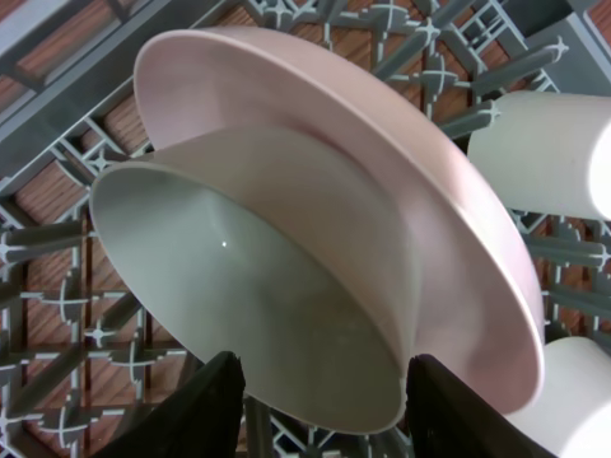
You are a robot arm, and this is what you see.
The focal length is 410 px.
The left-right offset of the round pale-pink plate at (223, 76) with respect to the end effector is 32 mm to the left.
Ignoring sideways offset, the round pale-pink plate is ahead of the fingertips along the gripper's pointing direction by 66 mm.
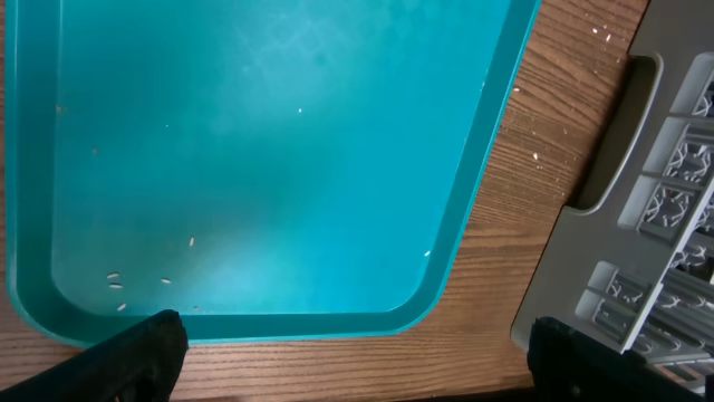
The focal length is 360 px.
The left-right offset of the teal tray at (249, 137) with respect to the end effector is 70 mm to the left.
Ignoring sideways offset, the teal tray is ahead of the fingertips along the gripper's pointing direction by 159 mm.
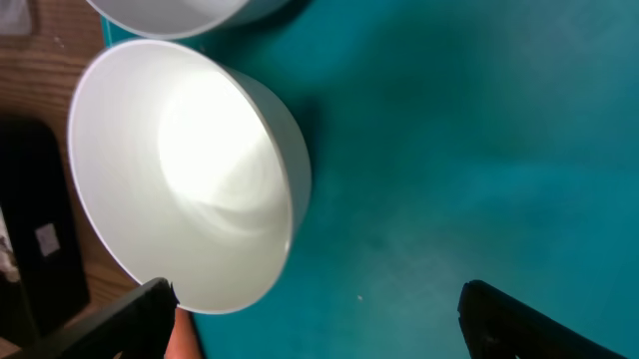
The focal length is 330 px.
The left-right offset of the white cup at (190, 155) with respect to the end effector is 70 mm to the left.
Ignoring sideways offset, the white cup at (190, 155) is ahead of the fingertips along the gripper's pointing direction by 94 mm.
